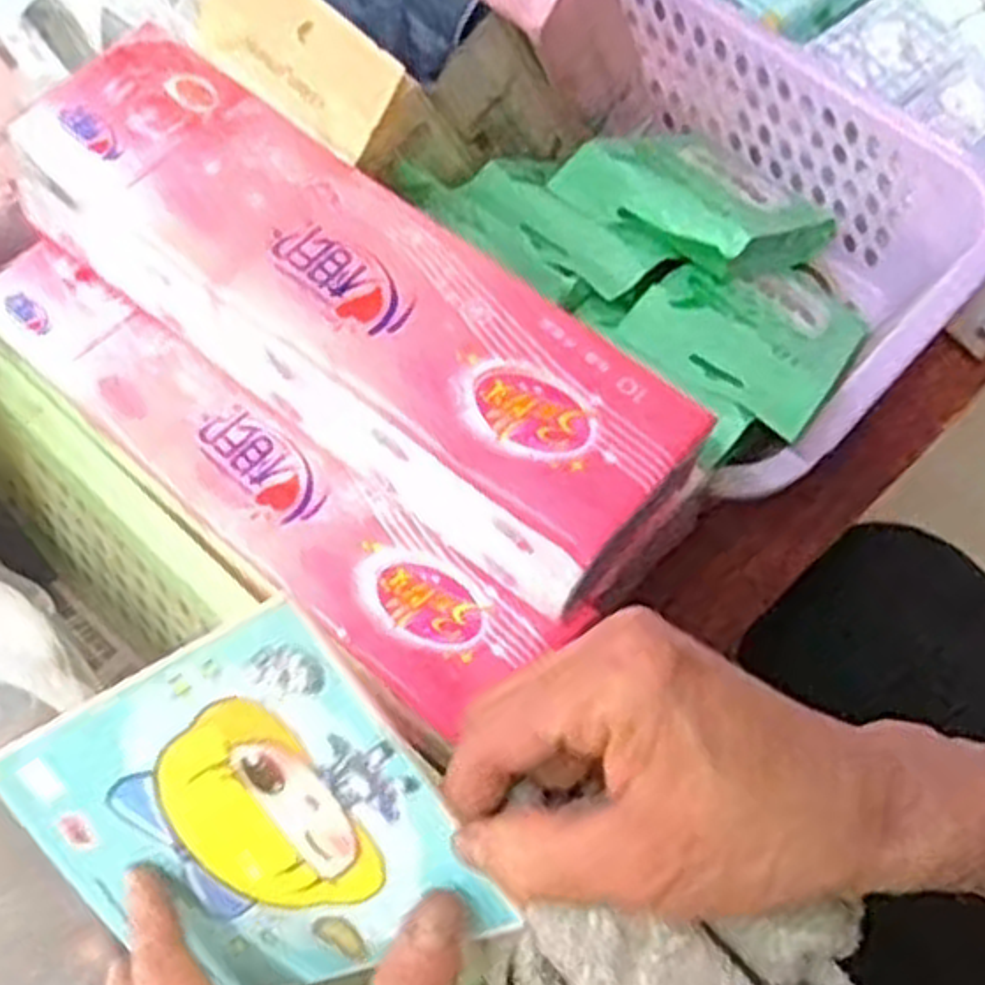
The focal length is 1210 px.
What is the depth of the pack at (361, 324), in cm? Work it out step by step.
Opposite edges: (54, 86), (659, 536)
Actual size ≈ 27.2 cm
Apparent size = √((659 - 54)² + (536 - 86)²) = 754 px
Distance from the camera = focal length × actual size / apparent size = 1210 × 27.2 / 754 = 43.6 cm
